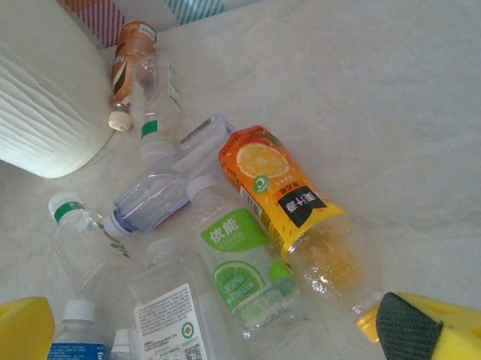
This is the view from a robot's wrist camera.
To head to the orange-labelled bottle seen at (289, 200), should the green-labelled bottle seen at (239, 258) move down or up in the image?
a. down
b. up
b

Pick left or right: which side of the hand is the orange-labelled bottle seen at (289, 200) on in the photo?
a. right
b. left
a

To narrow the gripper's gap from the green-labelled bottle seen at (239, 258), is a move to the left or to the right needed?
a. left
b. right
b

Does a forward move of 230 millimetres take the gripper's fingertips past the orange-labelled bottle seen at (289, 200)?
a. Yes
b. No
a

